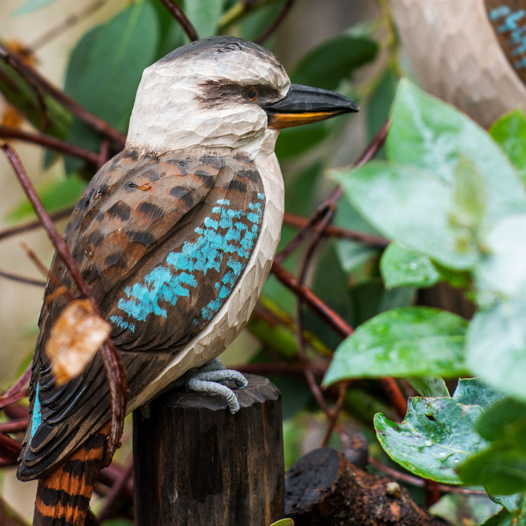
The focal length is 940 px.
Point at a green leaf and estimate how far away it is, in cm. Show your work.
Position in the image: (410, 210)
Opposite edges: (332, 171), (478, 257)
Span in the image = sqrt((478 - 332)^2 + (257 - 171)^2) = 169 px
Physical span ≈ 8.4 cm
Depth = focal length * physical span / span in the image = 940 * 8.4 / 169 = 46.7 cm
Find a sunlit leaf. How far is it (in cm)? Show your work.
Position in the image: (402, 346)
Opposite edges: (333, 359), (463, 335)
Span in the image = sqrt((463 - 333)^2 + (359 - 335)^2) = 132 px
Physical span ≈ 6.9 cm
Depth = focal length * physical span / span in the image = 940 * 6.9 / 132 = 49.1 cm
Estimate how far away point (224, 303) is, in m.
0.682
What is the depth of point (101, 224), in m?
0.671
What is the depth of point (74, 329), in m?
0.497
